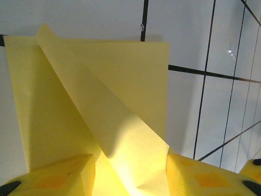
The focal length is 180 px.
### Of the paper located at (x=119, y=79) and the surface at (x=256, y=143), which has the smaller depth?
The paper located at (x=119, y=79)

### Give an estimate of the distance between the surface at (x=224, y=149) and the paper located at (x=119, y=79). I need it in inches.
Roughly 9.6 inches

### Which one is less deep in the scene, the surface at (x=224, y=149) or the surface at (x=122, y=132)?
The surface at (x=122, y=132)

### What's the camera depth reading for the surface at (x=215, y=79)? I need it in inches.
Roughly 8.0 inches

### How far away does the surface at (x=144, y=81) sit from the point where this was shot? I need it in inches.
Roughly 4.6 inches

